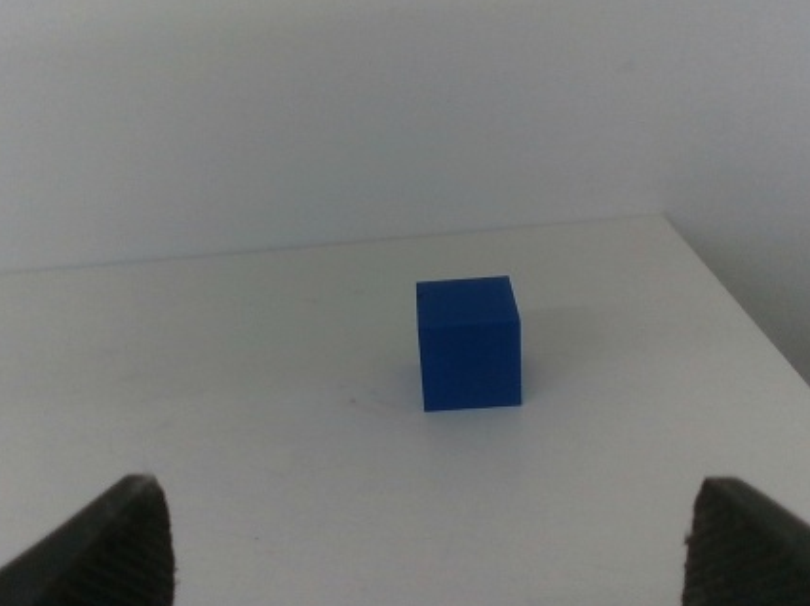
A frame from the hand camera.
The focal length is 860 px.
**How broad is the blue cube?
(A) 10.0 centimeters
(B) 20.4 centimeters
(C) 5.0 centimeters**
C

